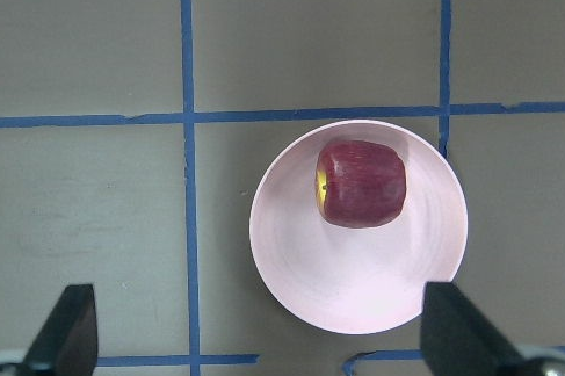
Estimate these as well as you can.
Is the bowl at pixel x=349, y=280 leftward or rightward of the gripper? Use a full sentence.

To grasp the bowl at pixel x=349, y=280, the jaws have to slide right.

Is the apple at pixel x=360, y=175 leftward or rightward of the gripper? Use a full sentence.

To grasp the apple at pixel x=360, y=175, the jaws have to slide right.

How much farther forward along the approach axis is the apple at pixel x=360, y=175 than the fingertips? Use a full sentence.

In the pointing direction, the distance still to close between the jaws and the apple at pixel x=360, y=175 is 27.8 cm.

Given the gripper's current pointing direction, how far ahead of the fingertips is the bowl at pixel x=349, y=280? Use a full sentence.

Depth-wise, along the approach, the bowl at pixel x=349, y=280 lies in front of the fingers by 33.7 cm.

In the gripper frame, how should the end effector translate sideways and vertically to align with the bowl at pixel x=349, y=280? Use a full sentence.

The sideways and vertical offset from the gripper's axis to the bowl at pixel x=349, y=280 is 10.5 cm right and 14.0 cm down.

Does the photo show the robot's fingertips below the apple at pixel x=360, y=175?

Yes.

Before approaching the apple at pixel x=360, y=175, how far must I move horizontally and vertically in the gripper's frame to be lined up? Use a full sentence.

In the gripper frame, pointing the fingers straight at the apple at pixel x=360, y=175 calls for a shift of 9.6 cm right and 2.5 cm down.

